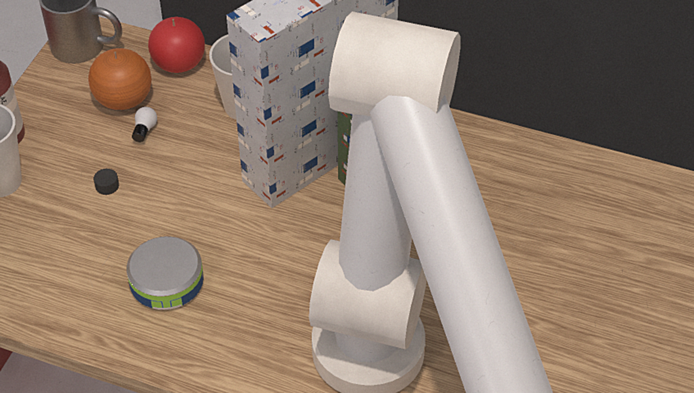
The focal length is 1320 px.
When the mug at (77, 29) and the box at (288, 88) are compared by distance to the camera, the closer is the box.
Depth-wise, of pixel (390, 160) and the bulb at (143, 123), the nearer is pixel (390, 160).
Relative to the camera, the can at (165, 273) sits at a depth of 4.9 ft.
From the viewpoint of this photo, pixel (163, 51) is 5.5 ft away.
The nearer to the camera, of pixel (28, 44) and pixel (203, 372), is pixel (203, 372).
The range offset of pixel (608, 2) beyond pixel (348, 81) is 2.0 ft.
